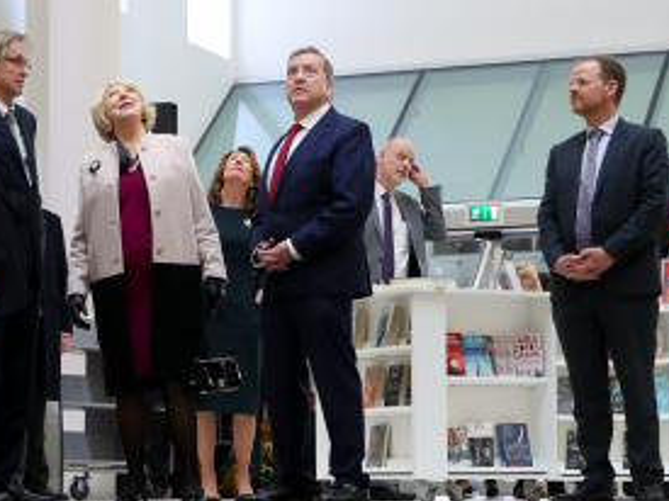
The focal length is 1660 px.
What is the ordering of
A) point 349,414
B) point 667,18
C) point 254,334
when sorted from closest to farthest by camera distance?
1. point 349,414
2. point 254,334
3. point 667,18

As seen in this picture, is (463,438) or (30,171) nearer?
(30,171)

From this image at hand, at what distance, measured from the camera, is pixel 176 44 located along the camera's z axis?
1490cm

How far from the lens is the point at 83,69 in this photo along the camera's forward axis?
10.8 metres

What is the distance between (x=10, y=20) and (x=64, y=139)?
1.89 meters

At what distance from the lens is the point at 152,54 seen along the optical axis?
14398mm

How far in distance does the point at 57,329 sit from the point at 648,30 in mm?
10142

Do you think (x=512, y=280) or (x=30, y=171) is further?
(x=512, y=280)

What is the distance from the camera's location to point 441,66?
15.2m

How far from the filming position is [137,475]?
5.05 m

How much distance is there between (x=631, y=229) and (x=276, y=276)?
111 centimetres

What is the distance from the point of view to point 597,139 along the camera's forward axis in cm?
541

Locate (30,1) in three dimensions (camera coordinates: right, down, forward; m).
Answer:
(-2.25, -1.85, 12.19)

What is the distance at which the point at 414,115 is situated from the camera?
14639mm

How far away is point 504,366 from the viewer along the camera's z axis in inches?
262

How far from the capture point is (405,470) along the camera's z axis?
6.30 metres

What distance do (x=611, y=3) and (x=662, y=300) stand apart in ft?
26.4

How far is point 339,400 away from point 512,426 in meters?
2.00

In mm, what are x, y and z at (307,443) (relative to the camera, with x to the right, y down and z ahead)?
(-79, 567, 4860)

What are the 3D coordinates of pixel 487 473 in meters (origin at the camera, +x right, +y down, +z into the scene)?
(0.58, 0.85, 6.40)

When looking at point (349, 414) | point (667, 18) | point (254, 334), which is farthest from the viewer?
point (667, 18)

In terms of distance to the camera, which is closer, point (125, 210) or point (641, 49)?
point (125, 210)

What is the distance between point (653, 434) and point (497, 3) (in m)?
10.4
